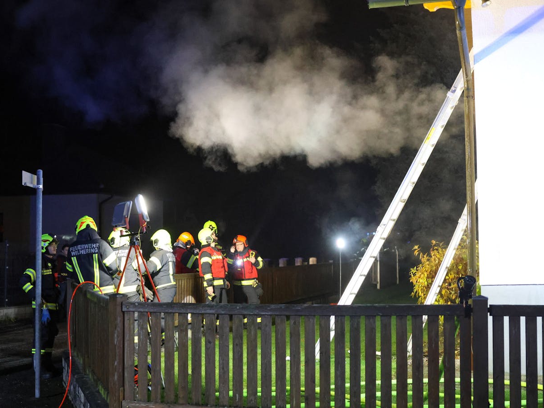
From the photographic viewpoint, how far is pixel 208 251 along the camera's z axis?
33.2 ft

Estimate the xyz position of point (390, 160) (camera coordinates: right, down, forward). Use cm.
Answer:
(343, -125, 1693)

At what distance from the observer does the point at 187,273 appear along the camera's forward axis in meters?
11.4

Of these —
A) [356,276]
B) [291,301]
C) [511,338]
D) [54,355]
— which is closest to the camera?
[511,338]

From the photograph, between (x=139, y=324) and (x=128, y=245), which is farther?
(x=128, y=245)

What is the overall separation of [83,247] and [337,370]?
3.68 metres

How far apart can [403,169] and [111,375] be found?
514 inches

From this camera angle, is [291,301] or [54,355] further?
[291,301]

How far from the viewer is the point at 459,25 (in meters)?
5.66

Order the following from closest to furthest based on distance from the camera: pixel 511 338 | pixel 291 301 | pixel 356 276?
1. pixel 511 338
2. pixel 356 276
3. pixel 291 301

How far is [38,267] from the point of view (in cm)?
651

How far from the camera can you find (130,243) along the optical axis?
6397 mm

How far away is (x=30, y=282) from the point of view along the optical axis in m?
8.28

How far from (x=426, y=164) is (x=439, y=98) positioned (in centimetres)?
253

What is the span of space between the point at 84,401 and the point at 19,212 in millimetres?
22497

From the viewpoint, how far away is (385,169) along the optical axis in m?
17.1

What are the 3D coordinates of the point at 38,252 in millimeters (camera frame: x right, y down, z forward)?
(-2540, 529, 6468)

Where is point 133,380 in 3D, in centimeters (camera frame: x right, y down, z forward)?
(-112, 143, 479)

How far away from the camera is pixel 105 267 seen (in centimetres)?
690

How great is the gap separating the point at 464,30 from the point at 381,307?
121 inches

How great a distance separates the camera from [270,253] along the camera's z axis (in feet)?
129

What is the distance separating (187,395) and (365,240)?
24.4m

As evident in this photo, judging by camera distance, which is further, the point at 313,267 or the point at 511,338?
the point at 313,267
